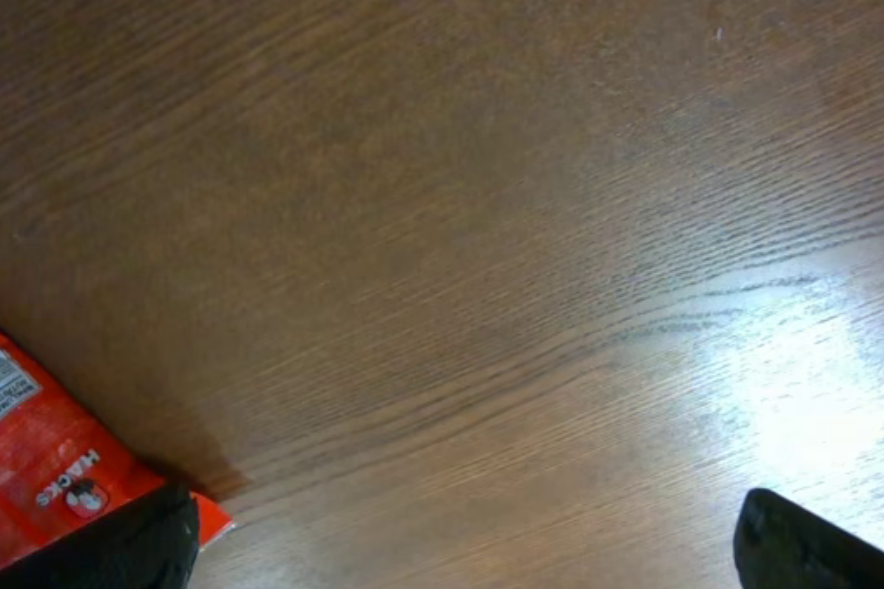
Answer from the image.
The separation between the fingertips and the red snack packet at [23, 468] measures 25 centimeters.
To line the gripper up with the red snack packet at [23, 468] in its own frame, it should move 19 centimeters to the left and 9 centimeters down.
